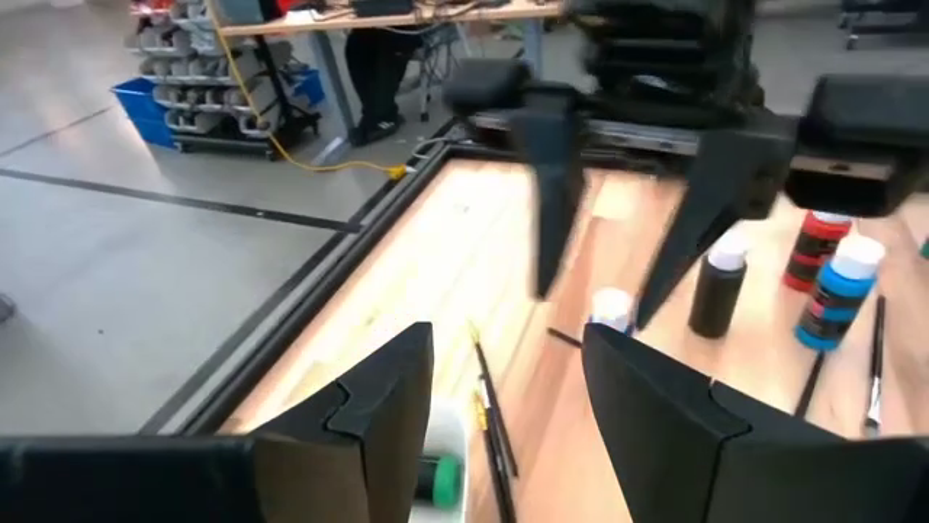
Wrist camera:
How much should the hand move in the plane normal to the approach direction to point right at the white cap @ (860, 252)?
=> 27.6 centimetres right, then 5.2 centimetres down
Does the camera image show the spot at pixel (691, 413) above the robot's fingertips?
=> no
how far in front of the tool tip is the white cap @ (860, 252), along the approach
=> 22.9 centimetres
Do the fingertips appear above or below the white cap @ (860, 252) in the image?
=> below
